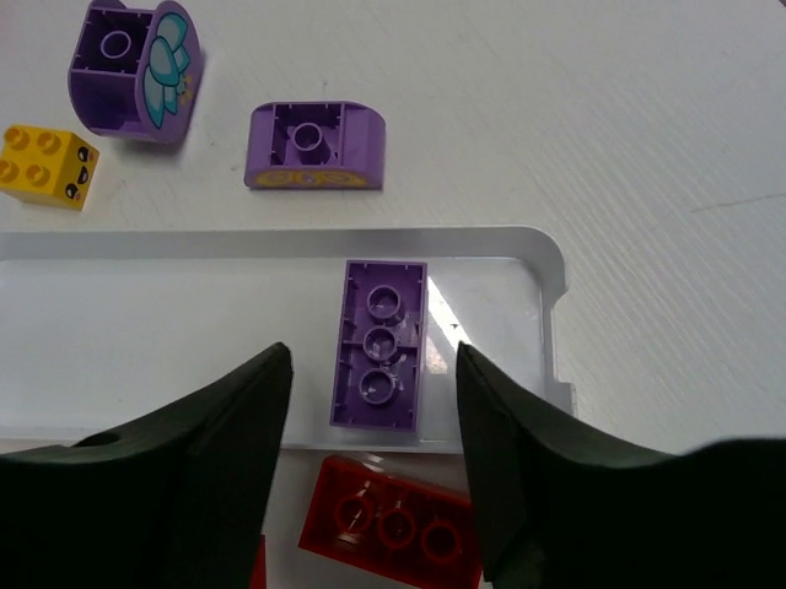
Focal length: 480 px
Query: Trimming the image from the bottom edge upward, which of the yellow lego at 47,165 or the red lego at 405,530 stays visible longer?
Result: the yellow lego
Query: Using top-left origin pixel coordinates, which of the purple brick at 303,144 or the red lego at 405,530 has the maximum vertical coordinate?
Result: the red lego
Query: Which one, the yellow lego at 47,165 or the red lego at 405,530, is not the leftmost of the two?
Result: the red lego
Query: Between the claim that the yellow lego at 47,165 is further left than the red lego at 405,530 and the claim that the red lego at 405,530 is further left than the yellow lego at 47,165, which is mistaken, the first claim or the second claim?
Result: the second claim
